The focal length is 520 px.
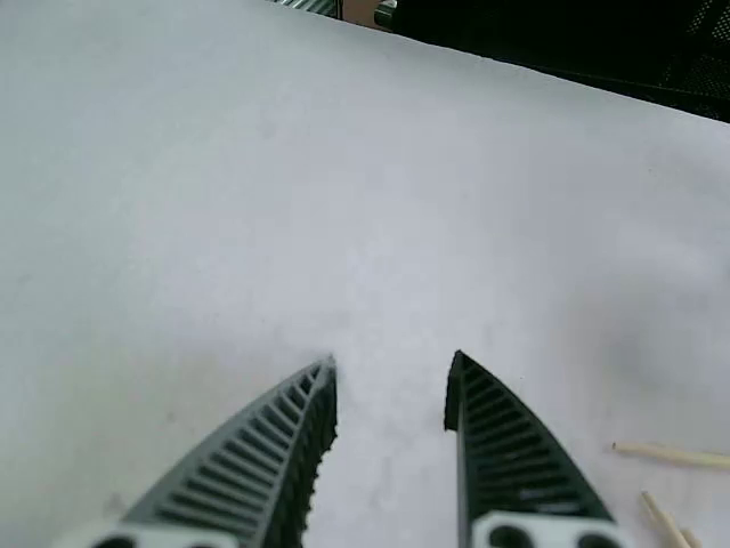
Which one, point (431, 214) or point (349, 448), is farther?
point (431, 214)

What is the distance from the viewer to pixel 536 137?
1.049 feet

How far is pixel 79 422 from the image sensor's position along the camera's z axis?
204 mm

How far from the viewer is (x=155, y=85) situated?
32.0 cm

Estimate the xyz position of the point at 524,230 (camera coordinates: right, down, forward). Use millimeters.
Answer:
(90, -20, 273)

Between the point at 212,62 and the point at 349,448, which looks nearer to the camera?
the point at 349,448

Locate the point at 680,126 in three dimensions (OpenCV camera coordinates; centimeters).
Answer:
(21.3, -9.2, 33.8)

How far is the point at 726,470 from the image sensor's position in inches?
8.33

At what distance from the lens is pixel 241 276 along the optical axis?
0.244 meters

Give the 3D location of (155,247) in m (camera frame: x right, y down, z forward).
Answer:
(-0.095, -0.010, 0.250)

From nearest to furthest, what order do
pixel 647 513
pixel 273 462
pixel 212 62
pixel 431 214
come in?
1. pixel 273 462
2. pixel 647 513
3. pixel 431 214
4. pixel 212 62

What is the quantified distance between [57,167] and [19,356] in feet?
0.354

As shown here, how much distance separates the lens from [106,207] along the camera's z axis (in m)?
0.261

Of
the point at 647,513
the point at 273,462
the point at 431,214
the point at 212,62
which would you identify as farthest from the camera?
the point at 212,62

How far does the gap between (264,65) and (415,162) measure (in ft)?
0.428

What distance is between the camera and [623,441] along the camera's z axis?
0.709 ft

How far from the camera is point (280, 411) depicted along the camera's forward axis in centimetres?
10.6

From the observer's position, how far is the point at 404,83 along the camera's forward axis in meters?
0.346

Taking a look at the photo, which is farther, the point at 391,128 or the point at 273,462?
the point at 391,128

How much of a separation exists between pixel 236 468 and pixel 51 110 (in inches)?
11.33

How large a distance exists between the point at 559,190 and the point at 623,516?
0.168 meters

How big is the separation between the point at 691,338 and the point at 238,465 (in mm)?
235

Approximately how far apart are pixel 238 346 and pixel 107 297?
6.5cm
